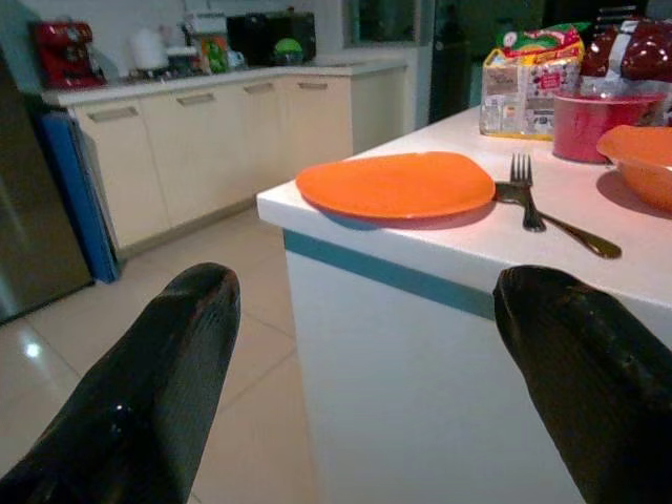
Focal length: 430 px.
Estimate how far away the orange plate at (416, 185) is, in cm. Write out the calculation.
Real size ≈ 21.9 cm
Endpoints: (302, 192), (493, 181)
Apparent size = √((493 - 302)² + (192 - 181)²) = 191 px
Depth = focal length × real size / apparent size = 430 × 21.9 / 191 = 49.3 cm
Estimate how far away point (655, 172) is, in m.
0.379
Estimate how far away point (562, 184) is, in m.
0.505
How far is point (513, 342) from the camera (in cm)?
9.5
